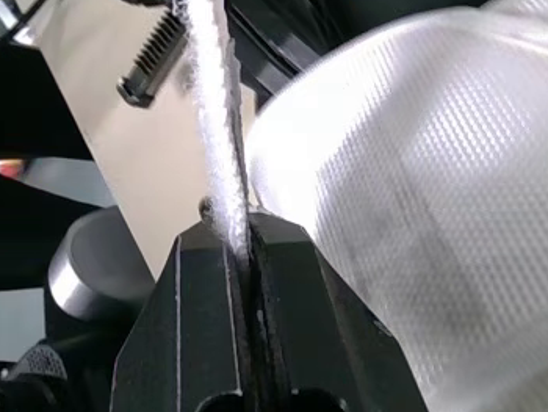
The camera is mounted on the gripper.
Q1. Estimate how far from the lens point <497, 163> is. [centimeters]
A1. About 10.9 cm.

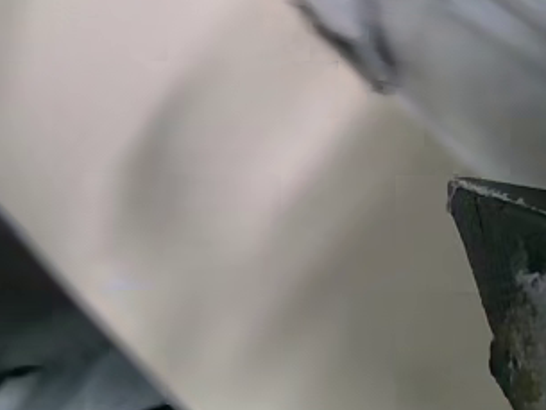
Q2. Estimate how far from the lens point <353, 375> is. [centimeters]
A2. About 15.6 cm.

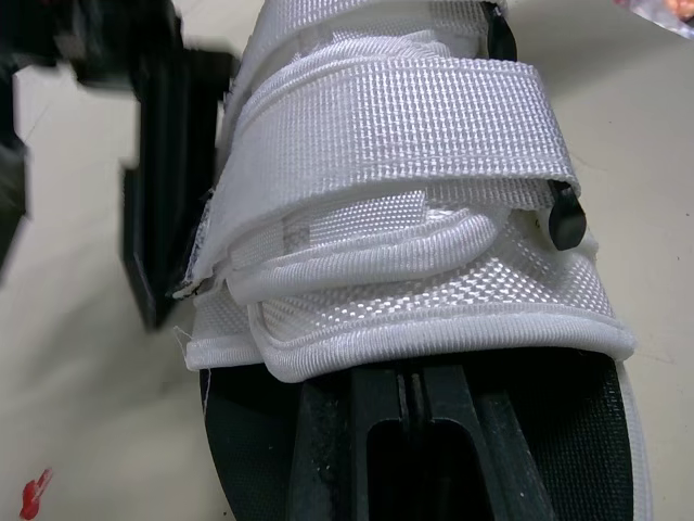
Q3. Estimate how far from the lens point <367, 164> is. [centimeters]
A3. About 6.9 cm.

